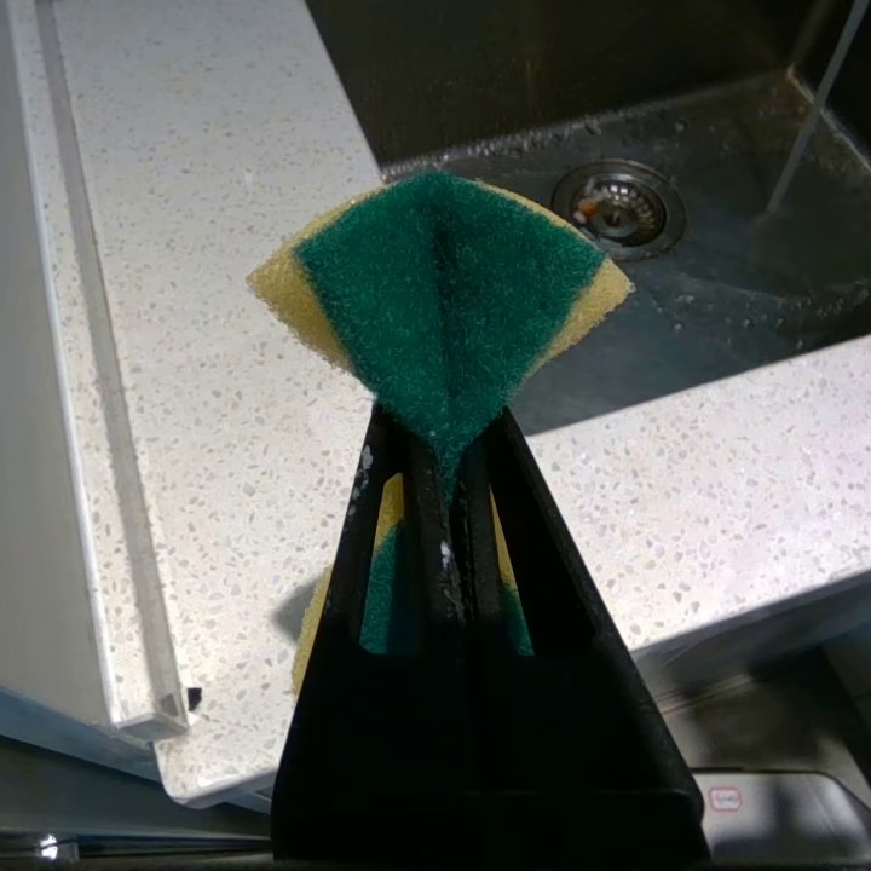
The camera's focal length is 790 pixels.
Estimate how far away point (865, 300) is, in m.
0.649
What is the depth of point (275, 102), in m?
0.461
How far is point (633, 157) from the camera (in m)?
0.734
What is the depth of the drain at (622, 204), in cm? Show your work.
Real size ≈ 11.4 cm
Opposite edges: (577, 168), (673, 245)
Size in pixels = sqrt((673 - 577)^2 + (245 - 168)^2) = 123 px
Distance from the camera = focal length * real size / size in pixels = 790 * 11.4 / 123 = 73.2 cm
